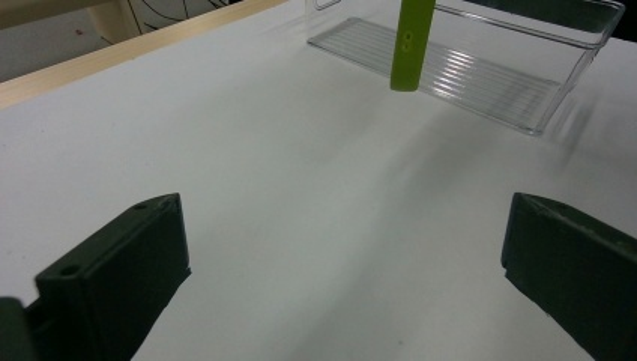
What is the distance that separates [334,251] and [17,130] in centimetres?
27.1

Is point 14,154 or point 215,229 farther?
point 14,154

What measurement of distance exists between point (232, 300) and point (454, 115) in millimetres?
234

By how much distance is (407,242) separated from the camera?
19.9 cm

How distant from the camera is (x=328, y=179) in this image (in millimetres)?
232

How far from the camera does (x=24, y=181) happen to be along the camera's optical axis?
0.733 ft

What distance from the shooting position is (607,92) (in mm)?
310

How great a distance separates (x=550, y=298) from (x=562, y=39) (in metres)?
0.224

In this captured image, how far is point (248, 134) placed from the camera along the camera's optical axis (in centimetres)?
26.3

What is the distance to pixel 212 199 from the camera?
0.714ft

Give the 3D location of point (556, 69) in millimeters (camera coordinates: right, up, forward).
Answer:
(230, 107, 313)

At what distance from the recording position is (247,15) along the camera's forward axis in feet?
1.418

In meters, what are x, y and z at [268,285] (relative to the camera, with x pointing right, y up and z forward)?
(-0.028, -0.057, 0.179)

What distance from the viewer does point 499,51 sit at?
33.4cm

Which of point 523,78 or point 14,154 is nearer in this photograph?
point 14,154

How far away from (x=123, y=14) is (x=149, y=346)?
173.3cm

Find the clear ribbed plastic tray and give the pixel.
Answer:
(481, 71)

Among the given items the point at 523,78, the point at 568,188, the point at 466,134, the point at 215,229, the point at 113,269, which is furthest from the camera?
the point at 523,78
